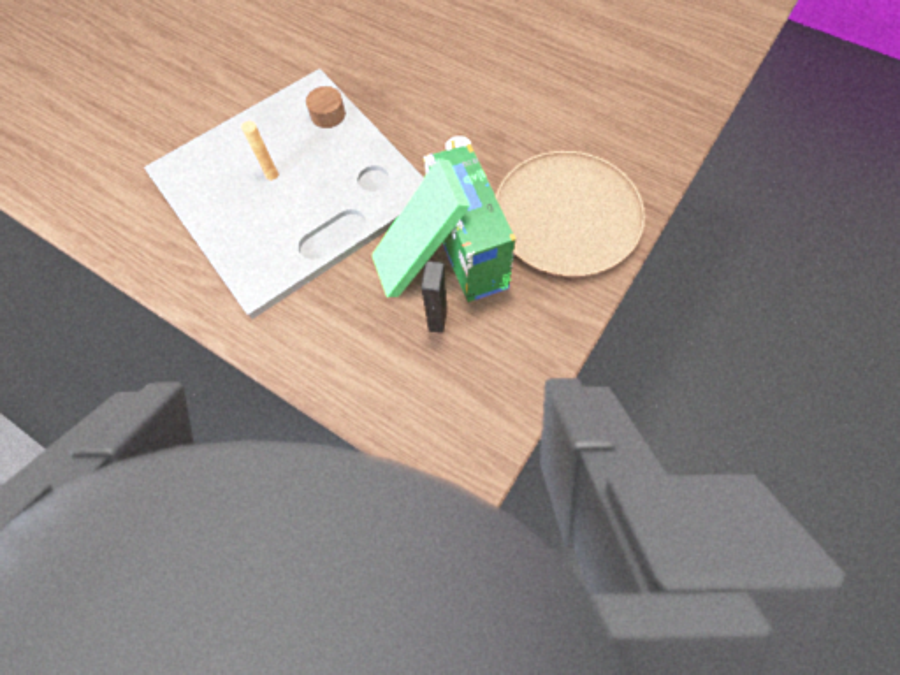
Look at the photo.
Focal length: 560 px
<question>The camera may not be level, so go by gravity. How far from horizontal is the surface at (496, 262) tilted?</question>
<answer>approximately 90 deg</answer>
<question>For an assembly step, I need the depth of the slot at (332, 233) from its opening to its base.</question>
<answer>approximately 0.9 cm</answer>
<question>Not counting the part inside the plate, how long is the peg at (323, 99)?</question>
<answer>approximately 2.1 cm</answer>
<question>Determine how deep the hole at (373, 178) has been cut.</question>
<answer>approximately 0.8 cm</answer>
